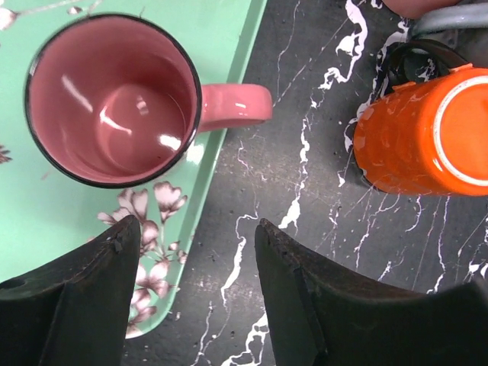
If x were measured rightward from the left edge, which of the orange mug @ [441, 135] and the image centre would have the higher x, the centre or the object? the object
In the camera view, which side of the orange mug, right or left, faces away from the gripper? right
